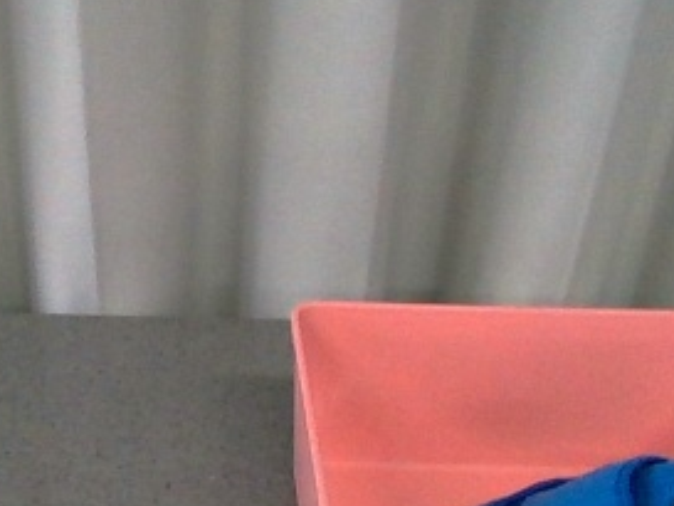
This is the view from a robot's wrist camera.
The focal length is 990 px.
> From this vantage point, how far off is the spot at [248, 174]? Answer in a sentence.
It's about 69.6 centimetres away.
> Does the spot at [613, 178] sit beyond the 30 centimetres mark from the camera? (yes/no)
Yes.
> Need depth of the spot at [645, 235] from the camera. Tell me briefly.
78.7 centimetres from the camera.
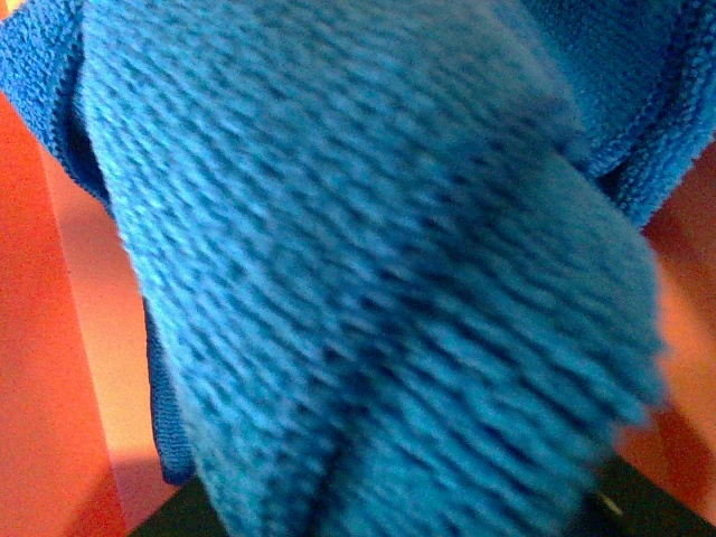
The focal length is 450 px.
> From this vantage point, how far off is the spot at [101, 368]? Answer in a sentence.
It's about 19.1 centimetres away.
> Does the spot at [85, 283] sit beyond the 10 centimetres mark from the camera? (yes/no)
Yes.
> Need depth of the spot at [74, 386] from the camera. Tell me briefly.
18.8 centimetres from the camera.
